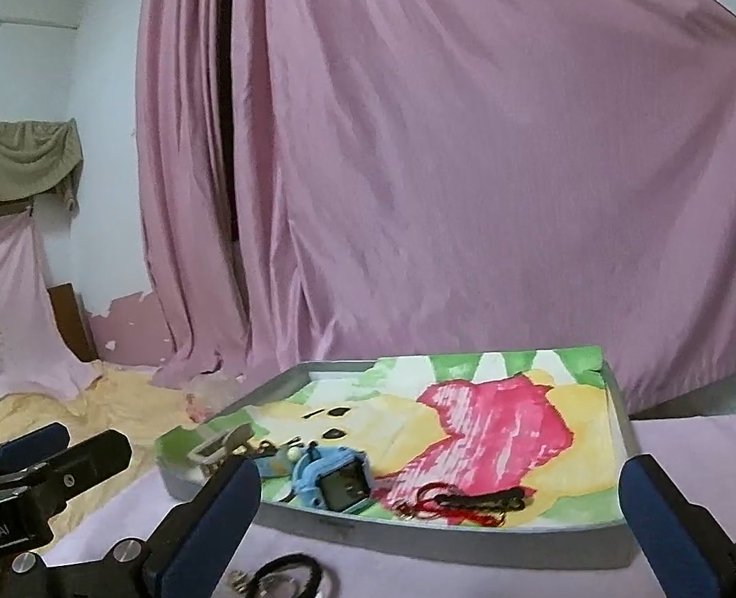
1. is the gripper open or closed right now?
The gripper is open, with its two jaws spread wide apart.
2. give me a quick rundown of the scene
A shallow tray with a painted yellow, green and red picture inside sits on a pale cloth-covered surface, holding a watch and a few small accessories. A dark looped band lies outside it at the front, between the gripper's jaws. Behind are a large hanging curtain and a white wall with a patch of peeling paint.
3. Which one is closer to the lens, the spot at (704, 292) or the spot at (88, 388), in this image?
The spot at (704, 292).
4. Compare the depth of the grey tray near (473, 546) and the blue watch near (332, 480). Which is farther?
The blue watch.
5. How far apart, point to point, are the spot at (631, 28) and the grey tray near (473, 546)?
~118.1cm.
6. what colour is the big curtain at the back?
Dusty pink, slightly mauve
